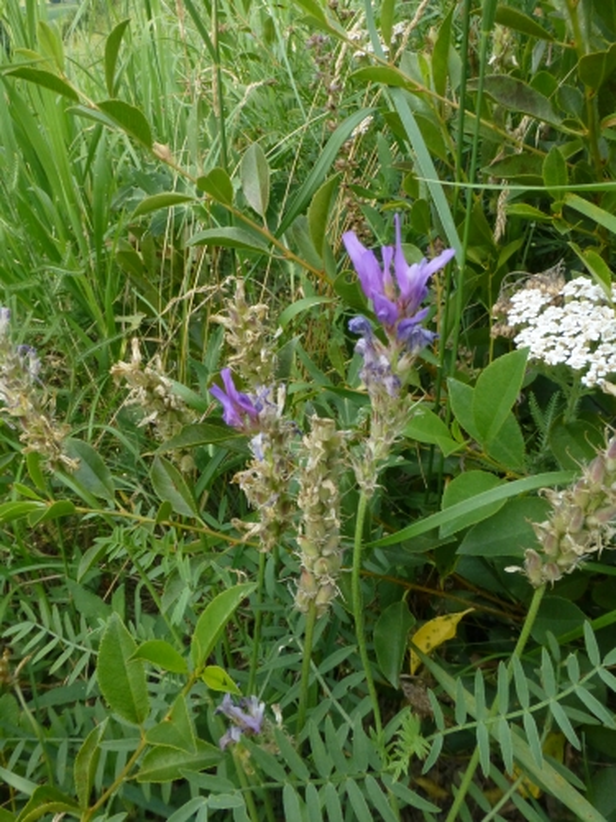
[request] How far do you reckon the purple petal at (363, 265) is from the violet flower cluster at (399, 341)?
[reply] Just about 1.6 centimeters.
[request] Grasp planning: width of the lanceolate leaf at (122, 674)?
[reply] Somewhere near 0.8 centimeters.
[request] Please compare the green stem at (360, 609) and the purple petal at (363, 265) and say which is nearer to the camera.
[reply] The purple petal is nearer the lens.
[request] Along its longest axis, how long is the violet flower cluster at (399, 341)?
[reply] Roughly 5.0 centimeters at its longest.
